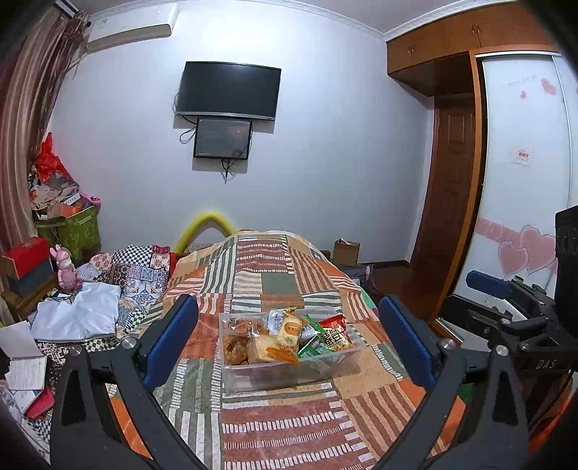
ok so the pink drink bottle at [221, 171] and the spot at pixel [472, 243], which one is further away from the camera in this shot Pink drink bottle not visible.
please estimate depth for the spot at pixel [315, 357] 12.7 inches.
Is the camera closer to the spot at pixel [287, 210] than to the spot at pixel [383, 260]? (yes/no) Yes.
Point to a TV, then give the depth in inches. [228, 90], 51.4 inches
